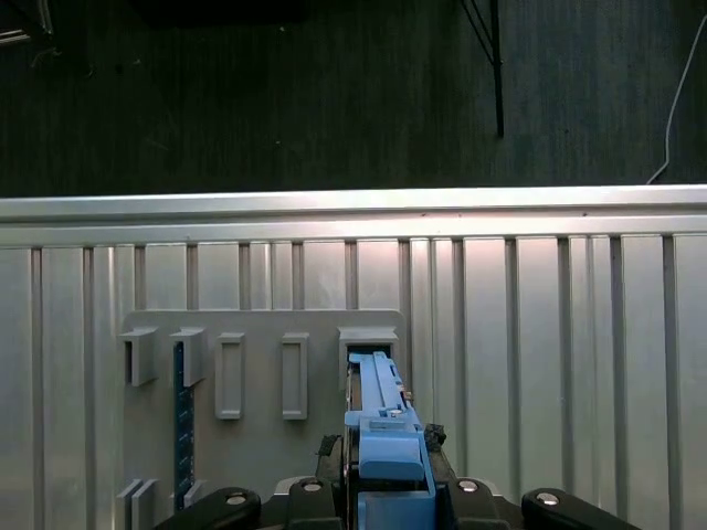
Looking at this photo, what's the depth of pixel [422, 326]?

around 12.8 inches

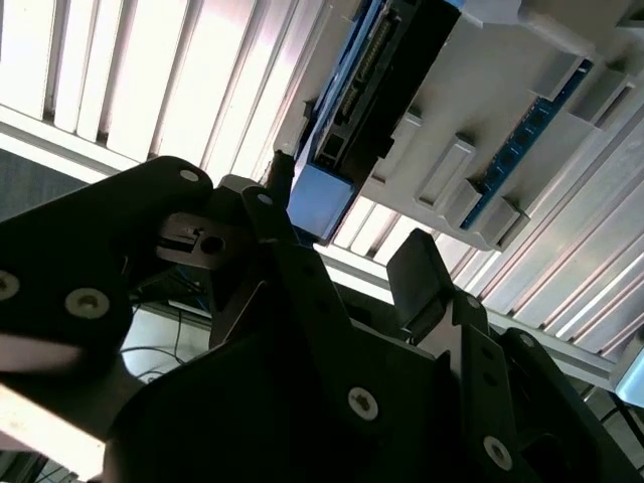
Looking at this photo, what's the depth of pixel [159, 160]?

around 4.2 inches

